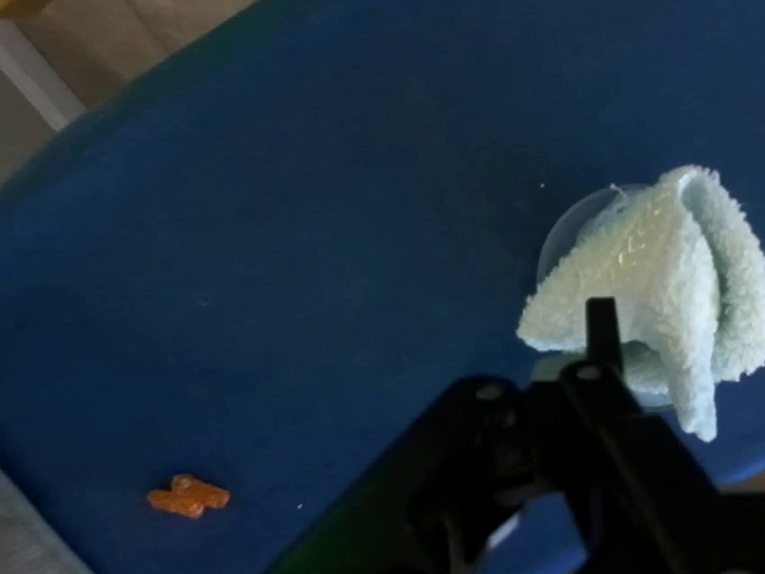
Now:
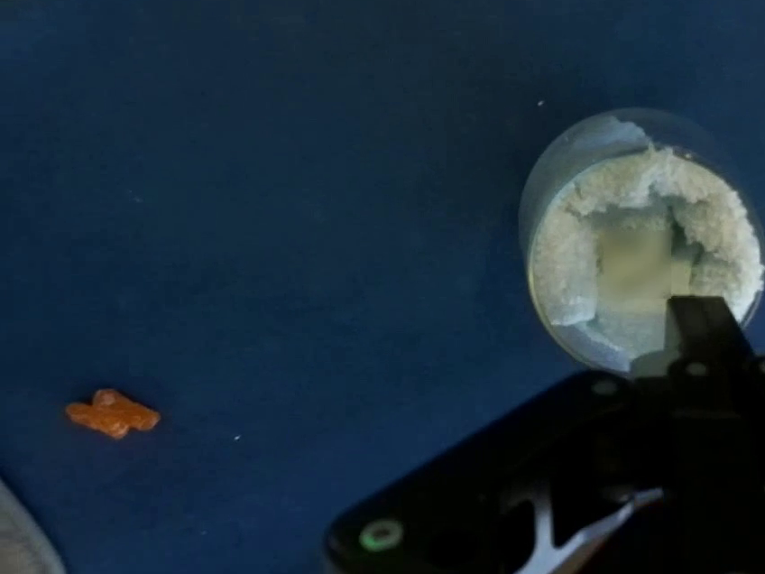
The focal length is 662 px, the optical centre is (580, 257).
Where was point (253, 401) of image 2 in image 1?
[314, 470]
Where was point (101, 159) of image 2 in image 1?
[171, 272]
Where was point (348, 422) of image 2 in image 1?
hidden
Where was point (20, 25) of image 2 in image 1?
[98, 168]
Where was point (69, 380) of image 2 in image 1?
[148, 470]
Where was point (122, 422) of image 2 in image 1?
[198, 503]
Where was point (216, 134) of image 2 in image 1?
[269, 241]
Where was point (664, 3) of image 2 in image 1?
[638, 93]
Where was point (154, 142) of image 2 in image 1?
[216, 253]
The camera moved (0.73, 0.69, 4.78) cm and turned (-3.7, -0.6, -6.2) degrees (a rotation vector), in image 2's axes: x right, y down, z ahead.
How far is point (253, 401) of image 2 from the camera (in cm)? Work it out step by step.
Match in image 1: (314, 470)
Lens distortion: small
With the camera's turn undone = (314, 470) rotated by (3.7, 0.6, 6.2) degrees = (308, 394)
Disparity in x = 308 − 253 = 55 px
Pixels from centre = 308 − 580 = -272 px
Depth = (focal length × move right − pixels from centre × move ahead) / disparity = (662 × 0.73 − (-272) × 4.78) / 55 = (483.26 − (-1300.16)) / 55 = 1783.42 / 55 = 32.4 cm
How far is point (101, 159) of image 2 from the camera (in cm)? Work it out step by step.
Match in image 1: (171, 272)
Lens distortion: small
With the camera's turn undone = (171, 272) rotated by (3.7, 0.6, 6.2) degrees = (182, 186)
Disparity in x = 182 − 101 = 81 px
Pixels from centre = 182 − 580 = -398 px
Depth = (focal length × move right − pixels from centre × move ahead) / disparity = (662 × 0.73 − (-398) × 4.78) / 81 = (483.26 − (-1902.44)) / 81 = 2385.7 / 81 = 29.5 cm
